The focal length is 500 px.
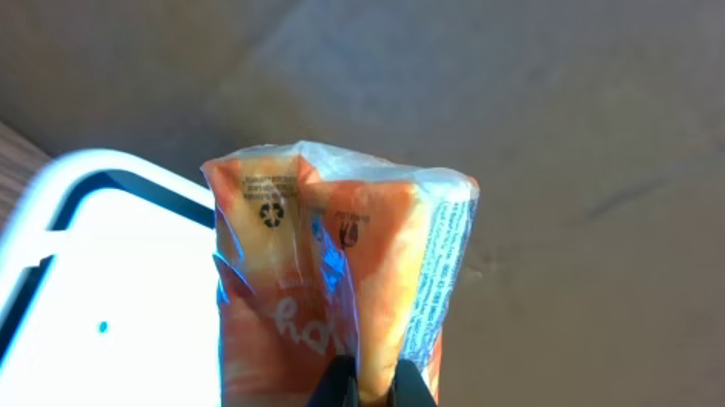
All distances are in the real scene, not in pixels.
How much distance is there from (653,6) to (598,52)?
2.1cm

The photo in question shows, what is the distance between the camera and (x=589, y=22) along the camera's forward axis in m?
0.16

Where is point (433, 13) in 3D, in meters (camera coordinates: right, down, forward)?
(0.025, -0.068, 0.175)

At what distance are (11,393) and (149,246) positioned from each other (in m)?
0.05

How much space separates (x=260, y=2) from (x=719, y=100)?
0.556 ft

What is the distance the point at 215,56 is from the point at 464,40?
0.10 meters

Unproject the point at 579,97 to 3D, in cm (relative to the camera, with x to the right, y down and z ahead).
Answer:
(8.0, -3.9, 18.0)

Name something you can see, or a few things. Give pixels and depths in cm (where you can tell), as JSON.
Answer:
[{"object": "white scanner", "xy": [62, 335], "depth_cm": 14.2}, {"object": "orange snack packet", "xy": [300, 274]}]

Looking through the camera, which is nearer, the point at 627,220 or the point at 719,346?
the point at 627,220

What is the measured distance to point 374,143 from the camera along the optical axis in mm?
215

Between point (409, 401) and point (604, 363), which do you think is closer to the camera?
point (409, 401)

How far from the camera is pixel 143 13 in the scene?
0.20 meters

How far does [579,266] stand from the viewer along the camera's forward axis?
8.98 inches

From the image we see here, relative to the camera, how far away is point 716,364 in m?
0.25

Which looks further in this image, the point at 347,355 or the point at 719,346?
the point at 719,346

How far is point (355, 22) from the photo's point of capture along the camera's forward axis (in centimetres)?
18.4

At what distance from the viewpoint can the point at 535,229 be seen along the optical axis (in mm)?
221

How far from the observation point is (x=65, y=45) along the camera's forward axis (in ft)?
0.71
